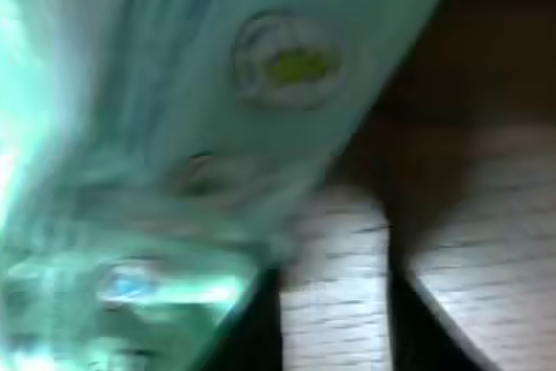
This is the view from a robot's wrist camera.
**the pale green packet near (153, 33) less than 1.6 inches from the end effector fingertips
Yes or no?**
no

